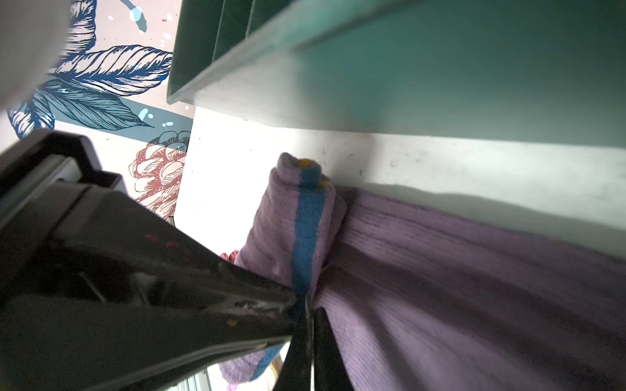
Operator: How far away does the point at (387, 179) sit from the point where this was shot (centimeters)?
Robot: I'd say 10.7 cm.
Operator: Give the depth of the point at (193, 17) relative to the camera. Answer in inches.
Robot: Estimated at 6.8 in.
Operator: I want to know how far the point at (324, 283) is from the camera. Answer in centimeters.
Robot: Close to 11.1 cm.
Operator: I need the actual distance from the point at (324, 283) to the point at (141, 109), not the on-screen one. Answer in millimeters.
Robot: I get 631 mm.
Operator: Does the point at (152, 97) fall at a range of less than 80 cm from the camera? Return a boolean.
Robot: true
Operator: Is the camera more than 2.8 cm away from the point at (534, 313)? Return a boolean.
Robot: true
